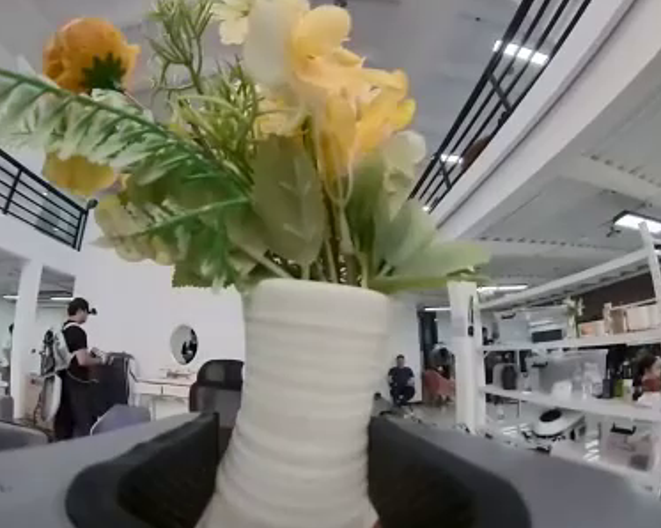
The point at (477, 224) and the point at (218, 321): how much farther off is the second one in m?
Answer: 0.75 m
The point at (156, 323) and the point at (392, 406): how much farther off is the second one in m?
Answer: 1.77 m
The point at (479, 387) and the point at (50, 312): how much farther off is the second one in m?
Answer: 1.79 m
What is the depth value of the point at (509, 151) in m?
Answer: 1.98 m
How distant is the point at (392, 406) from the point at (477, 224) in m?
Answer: 4.07 m
